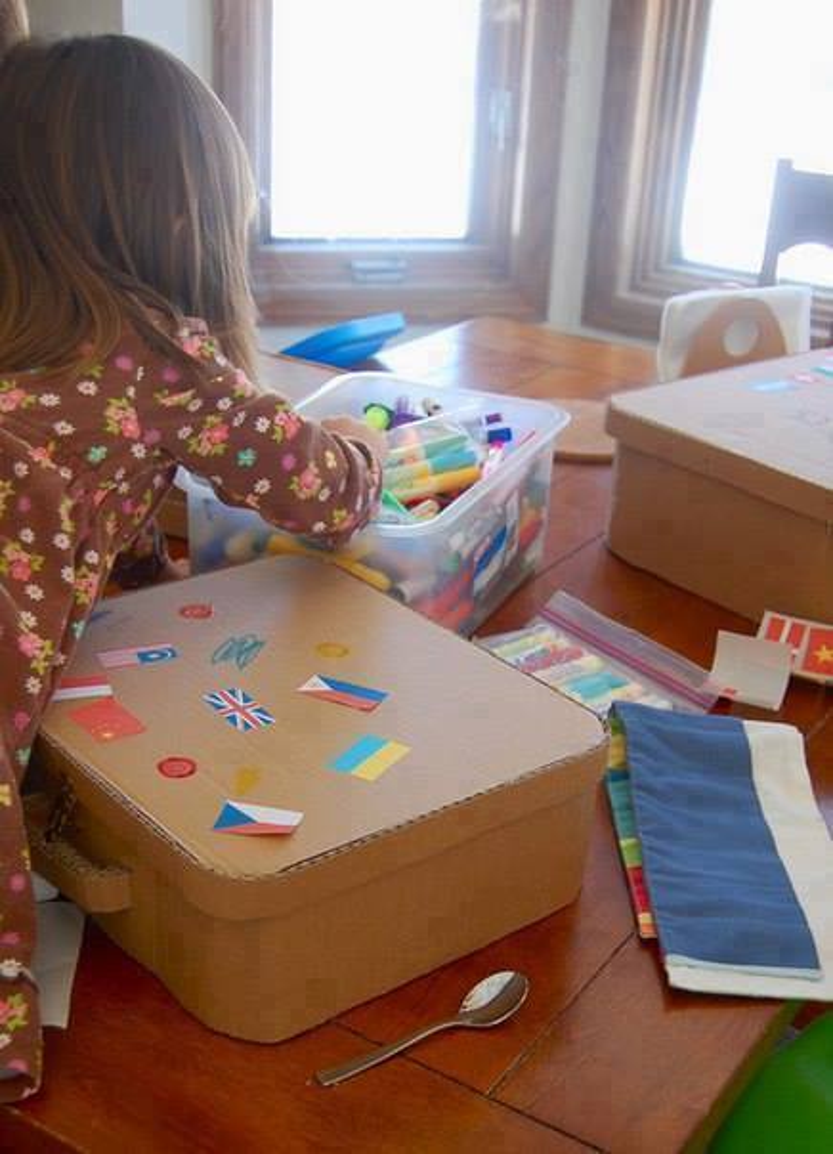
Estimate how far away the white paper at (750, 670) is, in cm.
104.8
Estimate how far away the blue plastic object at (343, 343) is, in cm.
160.4
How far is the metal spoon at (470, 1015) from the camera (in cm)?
70.8
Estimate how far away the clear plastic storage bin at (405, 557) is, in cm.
106.5
